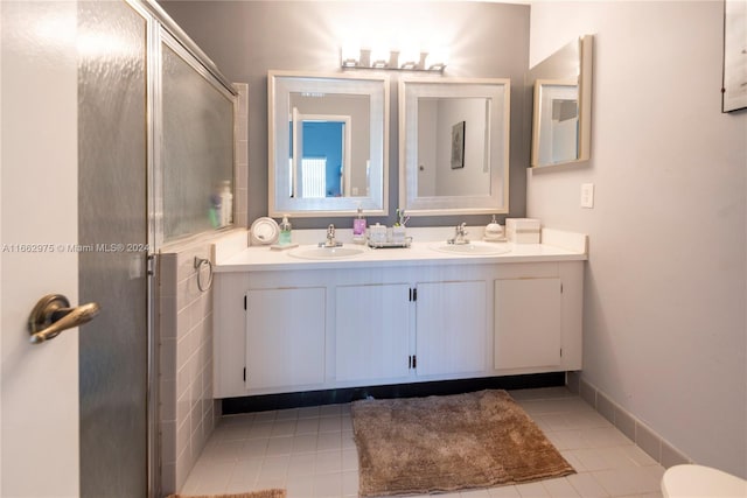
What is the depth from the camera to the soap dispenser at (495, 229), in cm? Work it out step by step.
Edge pixels: (494, 214), (494, 241)
Actual span across the view ≈ 16.5 cm
Span in the image = 241 - 214 = 27 px
Focal length ≈ 380 px
Distance = focal length * actual span / span in the image = 380 * 16.5 / 27 = 232.2 cm
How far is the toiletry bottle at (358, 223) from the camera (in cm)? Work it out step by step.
Edge pixels: (360, 206), (359, 243)
Actual span across the view ≈ 22.4 cm
Span in the image = sqrt((360 - 359)^2 + (243 - 206)^2) = 37 px
Distance = focal length * actual span / span in the image = 380 * 22.4 / 37 = 230.1 cm
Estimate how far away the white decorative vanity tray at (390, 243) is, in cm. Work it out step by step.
Edge pixels: (369, 247), (412, 241)
Actual span across the view ≈ 24.8 cm
Span in the image = sqrt((412 - 369)^2 + (247 - 241)^2) = 43 px
Distance = focal length * actual span / span in the image = 380 * 24.8 / 43 = 219.2 cm
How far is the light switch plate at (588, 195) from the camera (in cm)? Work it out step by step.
Edge pixels: (587, 183), (587, 208)
Actual span across the view ≈ 12.6 cm
Span in the image = 208 - 183 = 25 px
Distance = focal length * actual span / span in the image = 380 * 12.6 / 25 = 191.5 cm
